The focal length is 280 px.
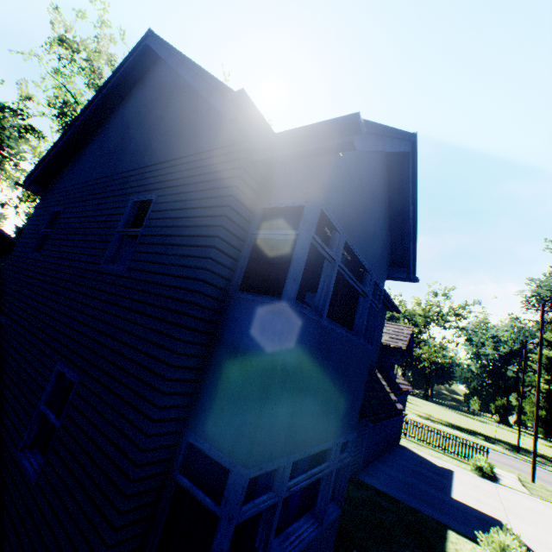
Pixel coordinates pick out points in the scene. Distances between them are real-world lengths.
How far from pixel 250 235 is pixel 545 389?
7123cm

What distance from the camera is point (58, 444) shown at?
4.25 m

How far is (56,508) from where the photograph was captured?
148 inches

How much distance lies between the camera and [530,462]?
25.2 meters

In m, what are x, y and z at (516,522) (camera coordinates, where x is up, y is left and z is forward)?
(-9.57, -9.34, 10.73)

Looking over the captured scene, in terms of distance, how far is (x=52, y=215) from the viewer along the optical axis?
8.77 metres

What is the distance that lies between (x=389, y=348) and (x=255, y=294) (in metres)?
12.9

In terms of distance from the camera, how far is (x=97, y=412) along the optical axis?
402cm

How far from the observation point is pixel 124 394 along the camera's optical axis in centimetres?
383

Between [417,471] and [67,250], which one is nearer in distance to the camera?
[67,250]

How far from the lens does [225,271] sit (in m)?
4.12

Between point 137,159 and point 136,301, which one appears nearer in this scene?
point 136,301

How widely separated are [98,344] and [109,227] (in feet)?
8.95

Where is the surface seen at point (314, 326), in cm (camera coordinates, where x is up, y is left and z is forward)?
(-75, -57, 412)

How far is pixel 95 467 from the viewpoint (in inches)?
143

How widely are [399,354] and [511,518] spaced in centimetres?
775

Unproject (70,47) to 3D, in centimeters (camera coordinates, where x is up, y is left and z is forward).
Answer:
(1750, 1578, 2117)

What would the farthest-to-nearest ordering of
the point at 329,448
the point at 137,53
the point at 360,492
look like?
the point at 360,492 > the point at 137,53 > the point at 329,448

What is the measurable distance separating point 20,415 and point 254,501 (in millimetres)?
4759

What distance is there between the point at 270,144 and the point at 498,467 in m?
26.7

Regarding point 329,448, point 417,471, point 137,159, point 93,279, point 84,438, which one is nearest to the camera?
point 84,438

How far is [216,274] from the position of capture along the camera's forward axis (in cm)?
399

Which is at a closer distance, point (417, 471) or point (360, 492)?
point (360, 492)
